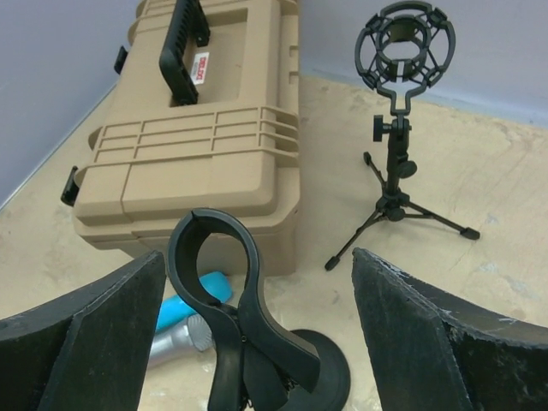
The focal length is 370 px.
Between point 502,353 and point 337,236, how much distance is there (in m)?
0.469

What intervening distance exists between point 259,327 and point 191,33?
425 millimetres

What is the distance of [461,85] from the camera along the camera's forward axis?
1.993 feet

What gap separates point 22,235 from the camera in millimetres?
638

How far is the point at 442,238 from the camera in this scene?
501 millimetres

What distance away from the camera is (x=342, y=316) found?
472 millimetres

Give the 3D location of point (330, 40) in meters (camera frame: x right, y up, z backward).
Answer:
(0.100, 0.290, -0.660)

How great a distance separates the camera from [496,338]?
0.218ft

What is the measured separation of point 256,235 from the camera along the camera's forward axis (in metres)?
0.356

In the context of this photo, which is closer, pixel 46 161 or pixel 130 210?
pixel 130 210

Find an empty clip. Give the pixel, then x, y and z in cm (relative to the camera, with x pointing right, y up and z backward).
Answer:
[219,266], at (-7.2, -8.1, -48.7)

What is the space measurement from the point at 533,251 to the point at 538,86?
250mm

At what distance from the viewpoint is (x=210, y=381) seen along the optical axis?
0.460m

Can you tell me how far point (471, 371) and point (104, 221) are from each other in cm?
36.4

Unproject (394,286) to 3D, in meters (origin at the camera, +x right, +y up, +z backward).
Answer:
(0.034, -0.023, -0.107)

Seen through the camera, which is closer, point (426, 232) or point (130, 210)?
point (130, 210)

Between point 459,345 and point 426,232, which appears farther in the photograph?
point 426,232

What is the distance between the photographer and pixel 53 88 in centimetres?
74.8
